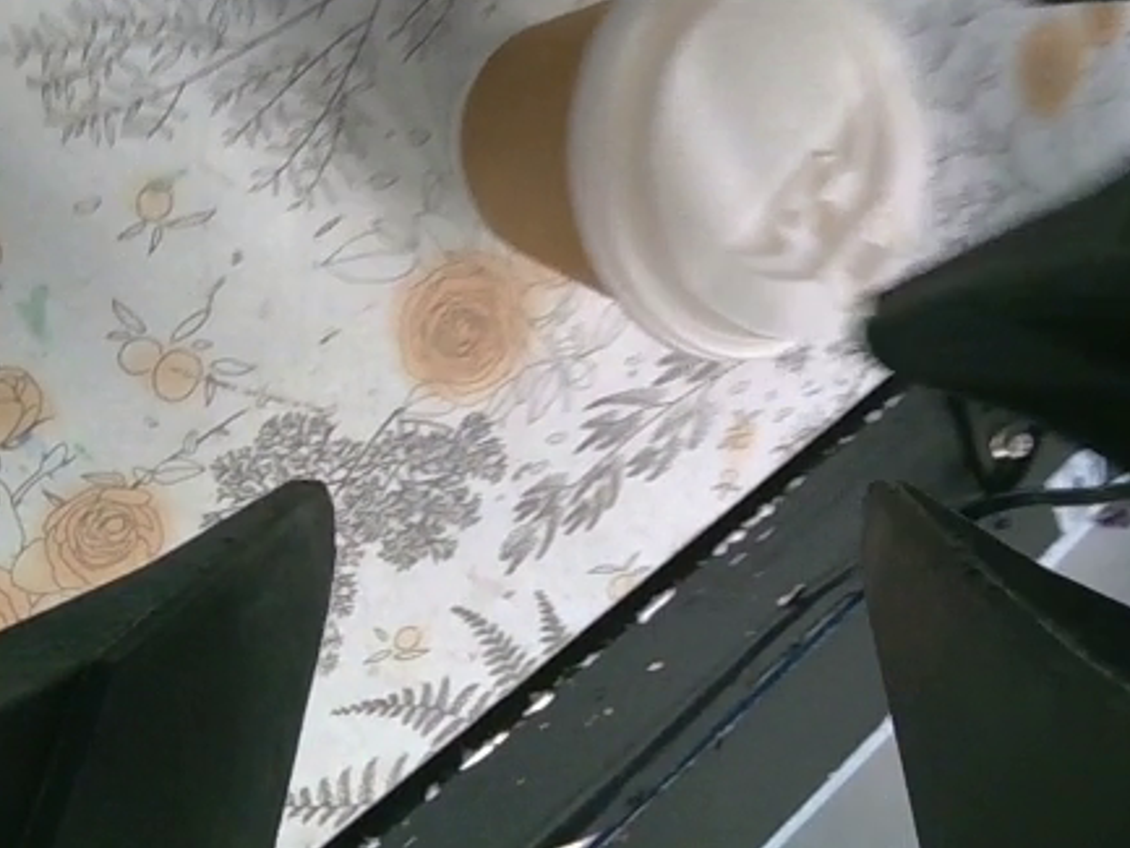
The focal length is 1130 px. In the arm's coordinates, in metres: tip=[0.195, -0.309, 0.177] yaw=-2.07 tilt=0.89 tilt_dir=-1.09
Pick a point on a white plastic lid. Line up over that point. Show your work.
White plastic lid: at (747, 126)
Spot straight below the gripper: (243, 331)
Gap right in the image ≈ 0.071 m
Gap up in the image ≈ 0.049 m
Image right, in the arm's axes = (cos(yaw), sin(yaw)) = (cos(-2.07), sin(-2.07)) = (-0.479, -0.878)
Image up, in the arm's axes = (-sin(yaw), cos(yaw)) = (0.878, -0.479)
Move = gap right · image right + gap up · image up = 0.071 · (-0.479, -0.878) + 0.049 · (0.878, -0.479) = (0.009, -0.086) m
New position = tip + move = (0.195, -0.309) + (0.009, -0.086) = (0.204, -0.395) m
Distance to move = √(0.009² + (-0.086)²) = 0.086 m
Lined up before the move (within 0.02 m)? 0.086 ≥ 0.02, so no
